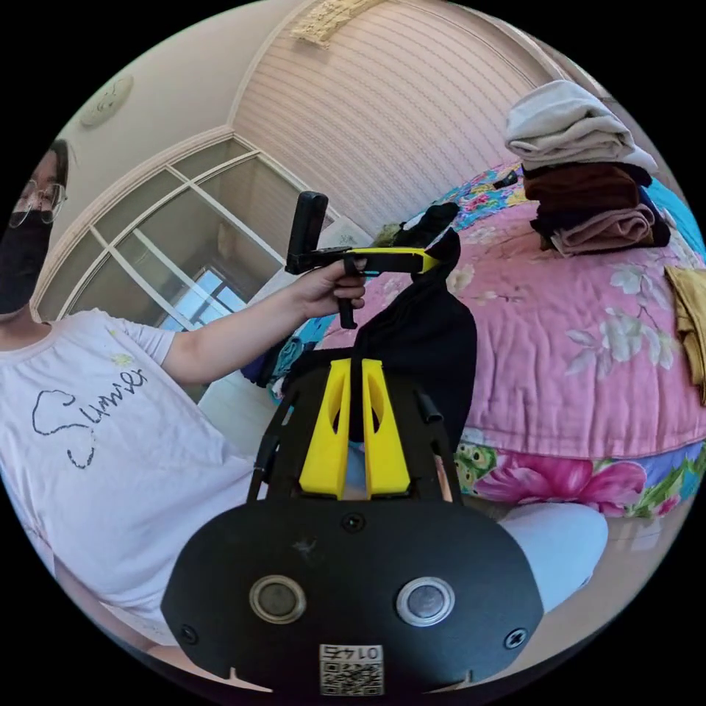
Q1. is pixel (270, 380) more distant from the lens than pixel (525, 348)
A1. Yes

Q2. I want to know how far pixel (234, 432) is from the camera. I need it in m. Leave out the unit.
A2. 1.48

Q3. How far is pixel (281, 242) from me, looking through this camera? I need it in m. Leave out the unit.
A3. 1.79

Q4. Depth-wise, which is further back, pixel (332, 204) or pixel (204, 392)?
A4. pixel (332, 204)

Q5. Estimate depth: pixel (286, 179). I need it in m. Leave out the unit.
A5. 1.52

Q6. dist pixel (286, 179) to pixel (270, 380)? I need it in m. Leave out the unit.
A6. 1.97

Q7. Using depth, how far is pixel (204, 392) from pixel (281, 242)? I need it in m. Leave out the unit.
A7. 1.57

